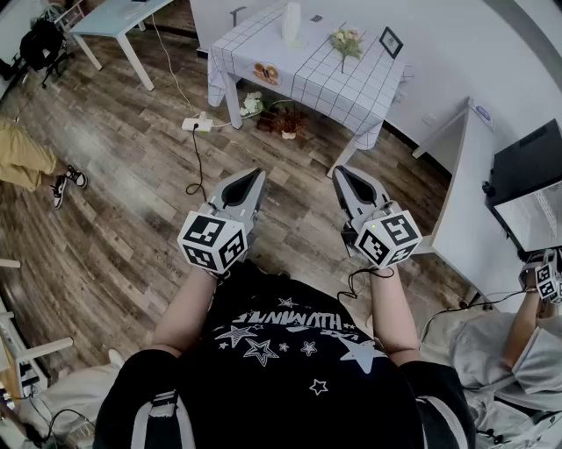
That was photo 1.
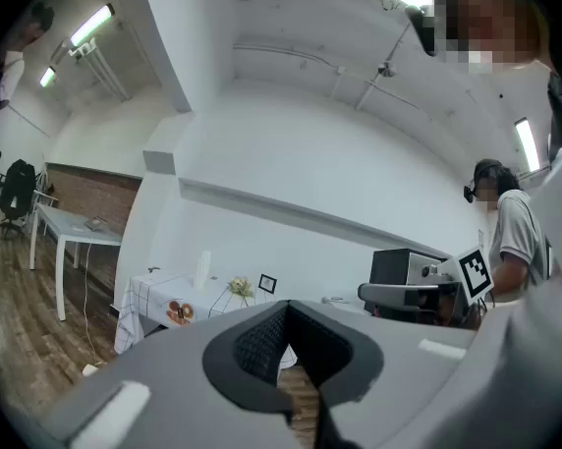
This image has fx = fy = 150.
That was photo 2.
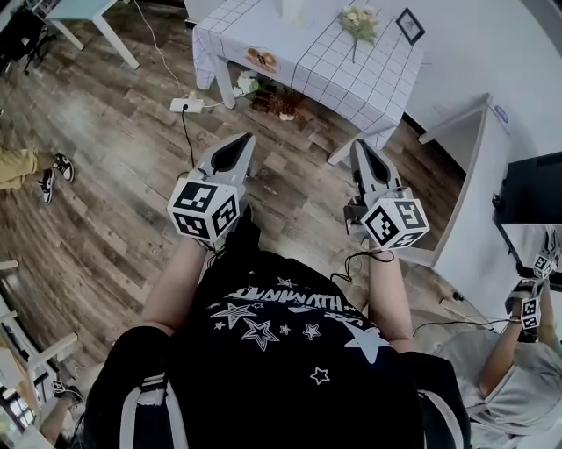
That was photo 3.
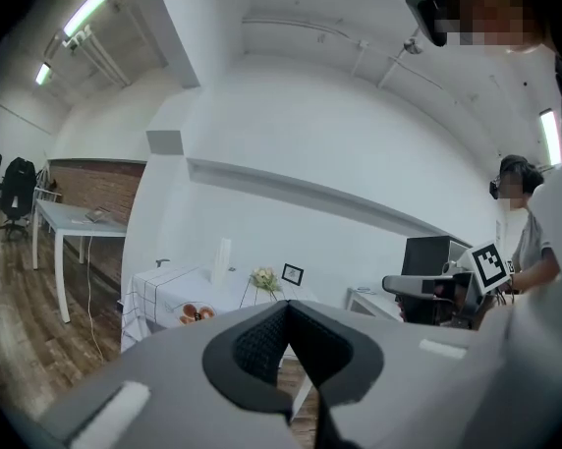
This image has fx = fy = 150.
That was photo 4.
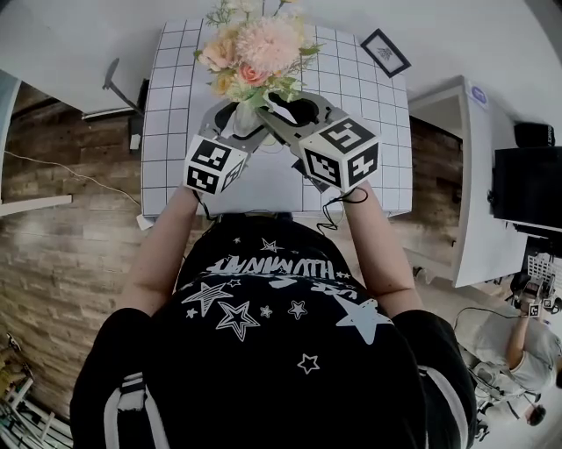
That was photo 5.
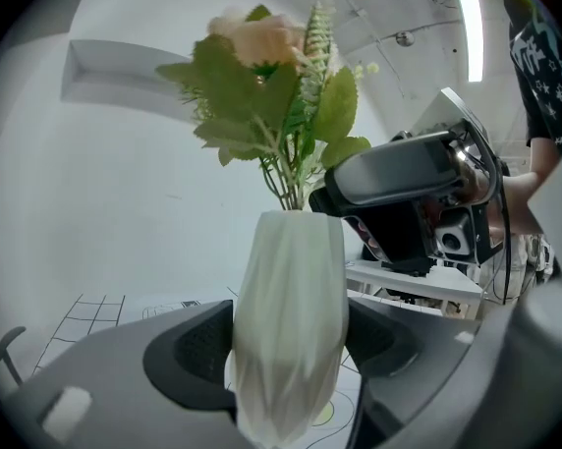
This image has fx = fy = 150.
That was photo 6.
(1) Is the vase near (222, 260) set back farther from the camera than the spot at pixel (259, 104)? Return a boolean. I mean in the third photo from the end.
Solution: False
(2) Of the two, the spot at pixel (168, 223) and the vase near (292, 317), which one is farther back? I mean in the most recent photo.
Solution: The spot at pixel (168, 223)
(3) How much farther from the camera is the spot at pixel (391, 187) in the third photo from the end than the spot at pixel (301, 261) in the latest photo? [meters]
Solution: 1.01 meters
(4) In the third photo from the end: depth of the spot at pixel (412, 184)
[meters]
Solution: 1.09 meters
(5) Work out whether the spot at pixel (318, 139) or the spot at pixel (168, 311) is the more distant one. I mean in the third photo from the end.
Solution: The spot at pixel (318, 139)
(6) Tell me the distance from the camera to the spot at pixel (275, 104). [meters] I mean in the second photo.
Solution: 1.46 meters
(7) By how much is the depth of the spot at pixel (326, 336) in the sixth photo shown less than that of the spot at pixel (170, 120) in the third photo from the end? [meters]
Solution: 0.85 meters
